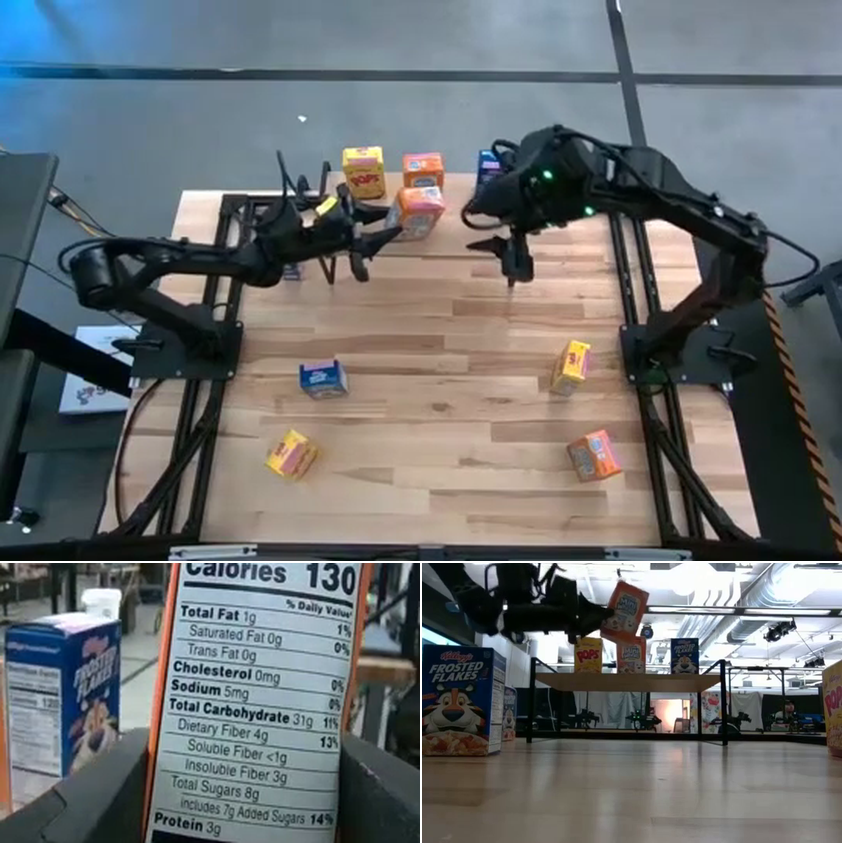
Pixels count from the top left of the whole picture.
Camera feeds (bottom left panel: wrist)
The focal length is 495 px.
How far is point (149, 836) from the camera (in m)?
0.09
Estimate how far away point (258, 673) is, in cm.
9.1
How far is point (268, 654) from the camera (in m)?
0.09
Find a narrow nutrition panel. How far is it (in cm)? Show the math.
Position in the image: (262, 647)
Edge pixels: (160, 655), (356, 676)
Apparent size = sqrt((356 - 160)^2 + (676 - 655)^2) = 197 px
Real size: about 3.7 cm
Distance from the camera = focal length * real size / apparent size = 495 * 3.7 / 197 = 9.3 cm
